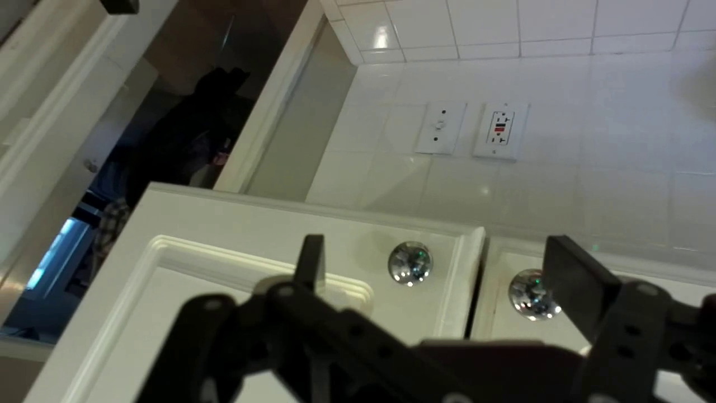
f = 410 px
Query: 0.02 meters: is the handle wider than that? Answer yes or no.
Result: Yes
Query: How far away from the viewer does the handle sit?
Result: As far as I can tell, the handle is 0.276 meters from the camera.
